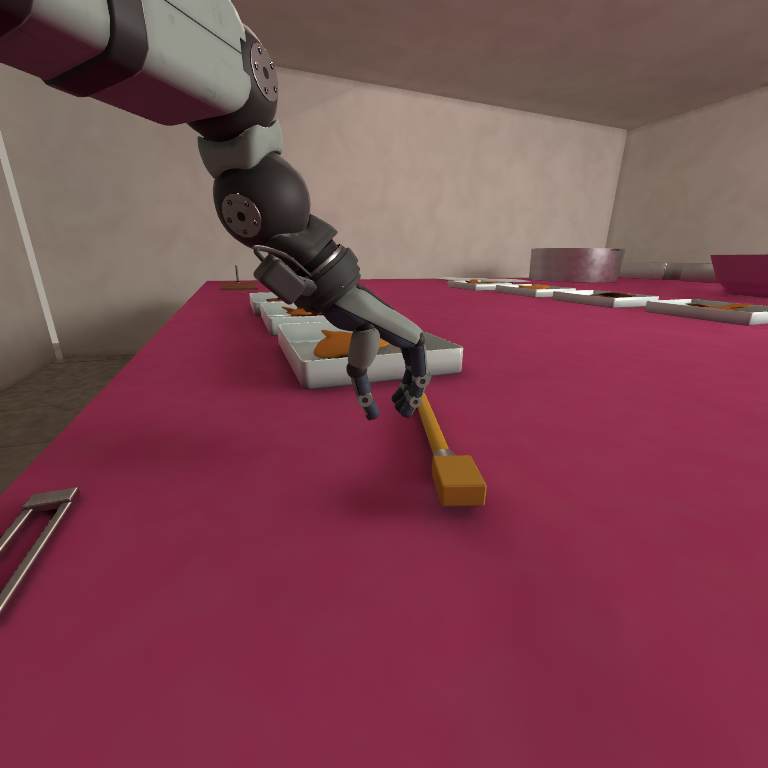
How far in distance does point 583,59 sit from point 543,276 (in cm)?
184.3

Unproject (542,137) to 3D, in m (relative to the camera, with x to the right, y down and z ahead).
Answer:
(1.960, -3.049, 4.612)

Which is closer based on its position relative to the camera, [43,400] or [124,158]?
[43,400]

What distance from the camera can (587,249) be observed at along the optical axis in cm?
332.6

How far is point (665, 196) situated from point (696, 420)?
225.40 inches

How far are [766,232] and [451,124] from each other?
3467 millimetres

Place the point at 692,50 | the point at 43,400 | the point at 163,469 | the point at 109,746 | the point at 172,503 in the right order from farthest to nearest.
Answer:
the point at 692,50 > the point at 43,400 > the point at 163,469 > the point at 172,503 > the point at 109,746

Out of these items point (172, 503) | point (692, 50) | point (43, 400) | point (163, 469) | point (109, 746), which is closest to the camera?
point (109, 746)

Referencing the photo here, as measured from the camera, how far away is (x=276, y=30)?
2896mm

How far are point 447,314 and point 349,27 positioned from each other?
9.452ft

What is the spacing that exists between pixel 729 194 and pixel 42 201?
6.755 m

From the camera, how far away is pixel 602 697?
7.31 inches

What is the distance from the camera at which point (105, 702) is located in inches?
7.14

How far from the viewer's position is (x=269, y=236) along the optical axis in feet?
0.895

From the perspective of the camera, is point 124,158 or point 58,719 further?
point 124,158

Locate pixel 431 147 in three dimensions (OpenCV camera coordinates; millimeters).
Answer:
(531, -2644, 4168)

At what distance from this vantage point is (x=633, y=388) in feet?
2.073

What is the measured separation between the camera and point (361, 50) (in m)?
3.163

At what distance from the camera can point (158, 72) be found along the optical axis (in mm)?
176

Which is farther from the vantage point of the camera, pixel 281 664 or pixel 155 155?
pixel 155 155

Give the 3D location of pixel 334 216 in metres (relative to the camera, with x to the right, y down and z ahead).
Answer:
(-0.534, -1.807, 4.023)

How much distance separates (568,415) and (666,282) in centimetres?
410.8

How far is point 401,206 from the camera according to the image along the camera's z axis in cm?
424.8
